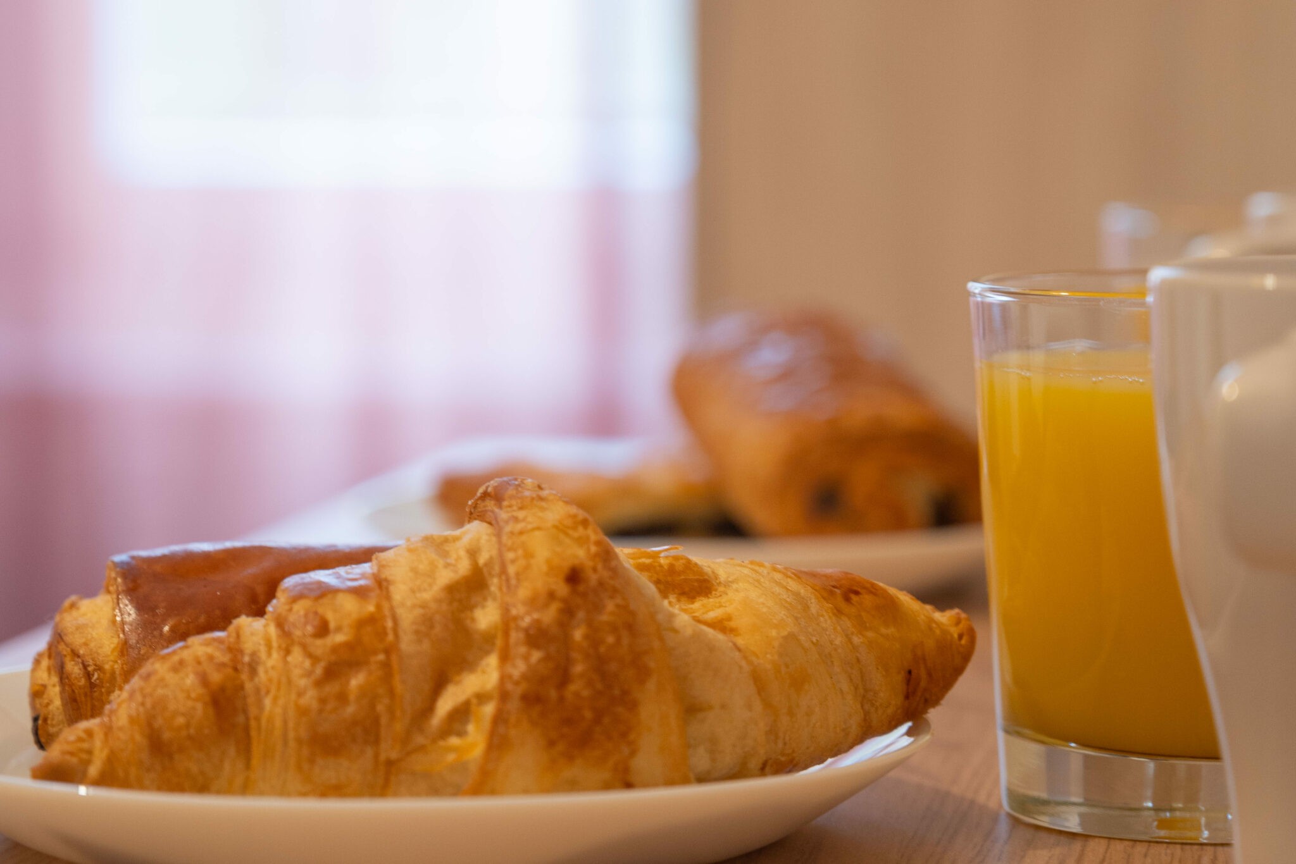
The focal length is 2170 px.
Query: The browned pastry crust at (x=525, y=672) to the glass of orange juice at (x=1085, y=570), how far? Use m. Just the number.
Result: 0.102
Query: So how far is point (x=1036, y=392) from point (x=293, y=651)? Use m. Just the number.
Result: 0.130
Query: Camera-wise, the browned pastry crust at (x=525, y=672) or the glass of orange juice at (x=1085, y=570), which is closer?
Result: browned pastry crust
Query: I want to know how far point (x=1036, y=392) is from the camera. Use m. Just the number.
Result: 0.356
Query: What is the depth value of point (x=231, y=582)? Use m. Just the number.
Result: 0.347
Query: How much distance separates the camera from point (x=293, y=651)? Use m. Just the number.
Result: 0.303
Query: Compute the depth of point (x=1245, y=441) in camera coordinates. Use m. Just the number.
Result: 0.274
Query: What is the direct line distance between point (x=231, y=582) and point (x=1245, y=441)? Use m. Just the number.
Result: 0.161
